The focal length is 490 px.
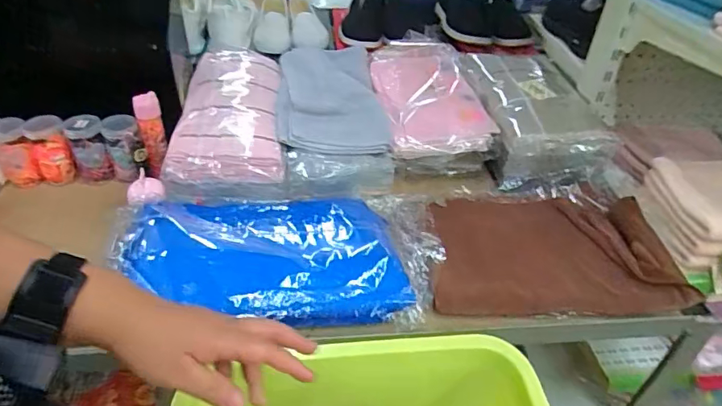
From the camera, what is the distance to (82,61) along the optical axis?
92.0cm

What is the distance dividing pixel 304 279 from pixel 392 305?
11.4 centimetres

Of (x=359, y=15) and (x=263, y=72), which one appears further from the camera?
(x=359, y=15)

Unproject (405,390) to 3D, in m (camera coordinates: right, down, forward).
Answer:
(0.058, 0.244, 0.642)

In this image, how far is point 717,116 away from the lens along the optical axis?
96.1cm

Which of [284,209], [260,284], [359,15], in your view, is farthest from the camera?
[359,15]

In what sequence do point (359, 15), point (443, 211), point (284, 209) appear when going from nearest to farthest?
1. point (284, 209)
2. point (443, 211)
3. point (359, 15)

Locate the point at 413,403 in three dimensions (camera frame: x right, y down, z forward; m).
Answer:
(0.069, 0.262, 0.646)

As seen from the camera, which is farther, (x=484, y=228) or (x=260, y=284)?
(x=484, y=228)

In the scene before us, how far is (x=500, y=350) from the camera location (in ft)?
1.86

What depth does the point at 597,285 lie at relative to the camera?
0.66 m

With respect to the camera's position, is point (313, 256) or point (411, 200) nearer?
point (313, 256)

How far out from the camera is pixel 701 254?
0.73m

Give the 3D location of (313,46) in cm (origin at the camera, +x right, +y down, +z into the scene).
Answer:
(-10.0, -32.6, 102.1)

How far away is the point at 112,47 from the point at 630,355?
112.0 cm

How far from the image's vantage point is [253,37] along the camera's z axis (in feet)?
3.43

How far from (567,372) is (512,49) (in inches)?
28.48

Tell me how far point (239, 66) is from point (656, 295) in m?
0.76

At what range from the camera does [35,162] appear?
0.80 m

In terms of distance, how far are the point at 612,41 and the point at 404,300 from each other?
0.59m

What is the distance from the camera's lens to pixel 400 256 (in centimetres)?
69.2

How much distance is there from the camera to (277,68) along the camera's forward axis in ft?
3.14

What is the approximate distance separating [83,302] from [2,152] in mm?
575
